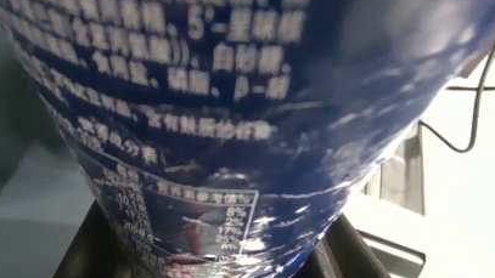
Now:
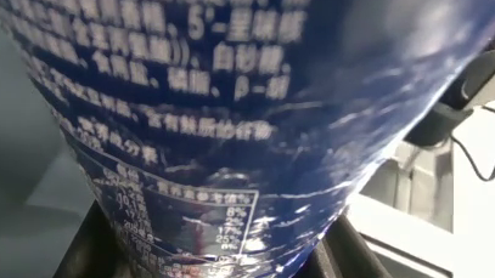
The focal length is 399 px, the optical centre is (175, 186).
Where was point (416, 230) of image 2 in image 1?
[391, 213]
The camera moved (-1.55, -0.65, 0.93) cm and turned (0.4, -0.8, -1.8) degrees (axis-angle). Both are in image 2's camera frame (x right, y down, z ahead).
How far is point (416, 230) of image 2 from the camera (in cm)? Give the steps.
Same point in image 1: (391, 213)
Lens distortion: small
Corrected for the turn = (391, 213) rotated by (-0.4, 0.8, 1.8) degrees = (397, 223)
Parallax in x = 397 − 416 = -19 px
Pixels from centre = 397 − 175 = 222 px
Depth = (focal length × move right − pixels from centre × move ahead) / parallax = (399 × (-1.55) − 222 × 0.93) / (-19) = (-618.45 − 206.46) / (-19) = -824.91 / (-19) = 43.4 cm
